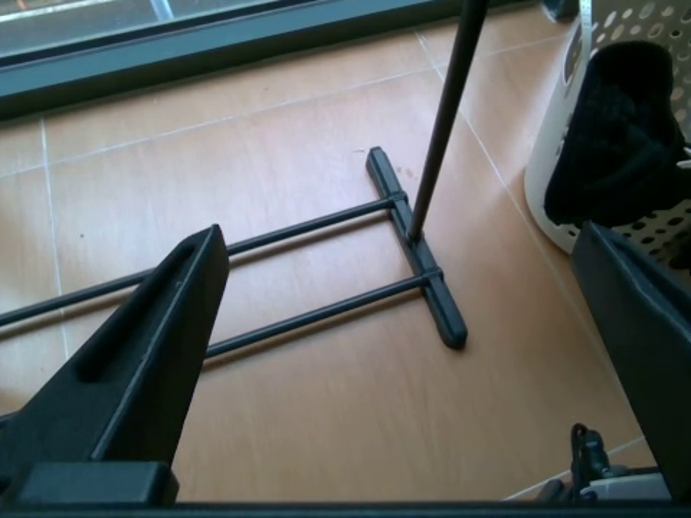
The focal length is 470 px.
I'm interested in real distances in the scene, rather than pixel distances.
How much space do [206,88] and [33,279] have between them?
43.0cm

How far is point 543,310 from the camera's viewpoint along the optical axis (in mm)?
735

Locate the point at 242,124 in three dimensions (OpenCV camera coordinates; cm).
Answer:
(-18.0, -23.7, 83.3)

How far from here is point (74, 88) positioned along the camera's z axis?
82.3 cm

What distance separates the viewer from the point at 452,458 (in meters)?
0.646

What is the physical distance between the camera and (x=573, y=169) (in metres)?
0.570

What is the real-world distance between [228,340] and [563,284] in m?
0.525

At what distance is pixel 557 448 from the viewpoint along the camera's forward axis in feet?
2.153

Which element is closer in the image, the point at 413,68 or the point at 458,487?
the point at 458,487

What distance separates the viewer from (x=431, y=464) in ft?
2.108

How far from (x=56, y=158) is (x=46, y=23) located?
0.962 ft

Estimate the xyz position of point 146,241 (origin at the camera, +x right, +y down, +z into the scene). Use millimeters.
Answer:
(-307, -28, 740)

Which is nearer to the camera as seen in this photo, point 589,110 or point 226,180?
point 589,110

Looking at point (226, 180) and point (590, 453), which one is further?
point (226, 180)

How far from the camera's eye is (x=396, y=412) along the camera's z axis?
659 millimetres

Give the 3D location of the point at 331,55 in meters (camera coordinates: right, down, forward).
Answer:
(-0.026, -0.394, 0.906)

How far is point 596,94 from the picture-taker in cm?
55.5

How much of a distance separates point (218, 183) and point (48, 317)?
0.316 metres

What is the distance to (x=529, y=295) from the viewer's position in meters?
0.743

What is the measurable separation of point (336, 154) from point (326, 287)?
0.787ft

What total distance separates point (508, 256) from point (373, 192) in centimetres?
24.6
